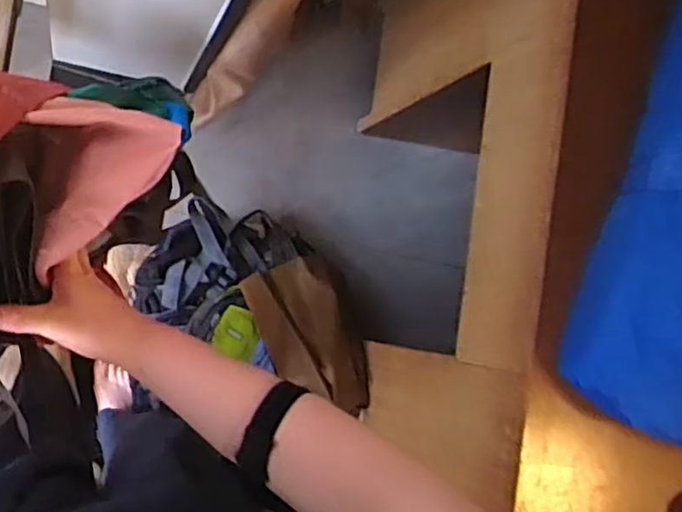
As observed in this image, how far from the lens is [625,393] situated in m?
0.898

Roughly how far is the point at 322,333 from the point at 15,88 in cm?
95.5

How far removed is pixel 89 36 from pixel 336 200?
2.201 ft

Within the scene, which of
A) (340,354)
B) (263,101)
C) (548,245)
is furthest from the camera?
(263,101)

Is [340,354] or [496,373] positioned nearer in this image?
[496,373]

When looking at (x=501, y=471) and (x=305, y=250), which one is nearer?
(x=501, y=471)

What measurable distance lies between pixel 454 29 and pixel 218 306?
659mm

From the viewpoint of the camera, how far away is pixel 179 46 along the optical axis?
4.268ft

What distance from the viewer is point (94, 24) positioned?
47.54 inches

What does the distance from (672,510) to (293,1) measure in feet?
2.956

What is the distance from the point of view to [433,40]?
4.441ft

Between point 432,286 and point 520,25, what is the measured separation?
22.25 inches

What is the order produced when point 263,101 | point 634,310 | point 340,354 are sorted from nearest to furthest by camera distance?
point 634,310 < point 340,354 < point 263,101

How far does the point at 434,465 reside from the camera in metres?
1.111

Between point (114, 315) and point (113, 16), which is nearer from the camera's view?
point (114, 315)

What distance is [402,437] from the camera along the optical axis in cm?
120.8

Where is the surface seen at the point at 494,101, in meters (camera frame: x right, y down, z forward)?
(0.215, -0.228, 1.124)

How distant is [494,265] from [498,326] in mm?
96

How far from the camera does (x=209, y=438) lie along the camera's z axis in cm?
50.4

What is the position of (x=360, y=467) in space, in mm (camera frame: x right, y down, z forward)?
(10, 137, 451)

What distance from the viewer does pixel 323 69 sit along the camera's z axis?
1.619m

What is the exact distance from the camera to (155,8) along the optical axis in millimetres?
1144

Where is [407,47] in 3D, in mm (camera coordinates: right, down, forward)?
(113, -405, 1433)
